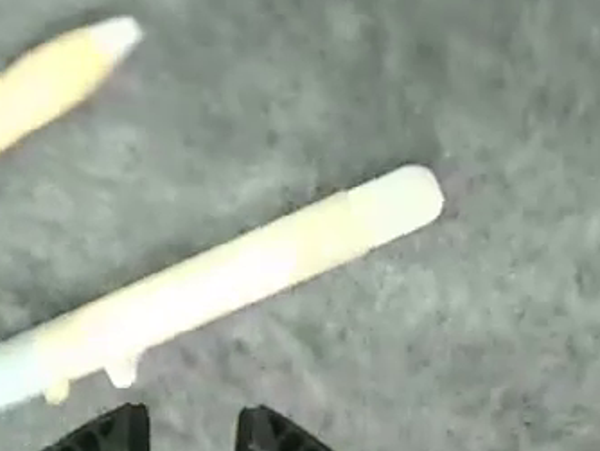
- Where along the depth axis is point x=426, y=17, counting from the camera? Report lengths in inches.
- Approx. 5.7 in.
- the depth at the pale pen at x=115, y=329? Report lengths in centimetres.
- Approx. 14.7 cm.
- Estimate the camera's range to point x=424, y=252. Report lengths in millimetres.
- Approx. 160 mm.
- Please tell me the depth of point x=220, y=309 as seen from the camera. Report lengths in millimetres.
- Approx. 151 mm.
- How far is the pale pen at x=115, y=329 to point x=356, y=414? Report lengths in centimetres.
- Approx. 5.6 cm.
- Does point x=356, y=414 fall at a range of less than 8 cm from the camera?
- No.
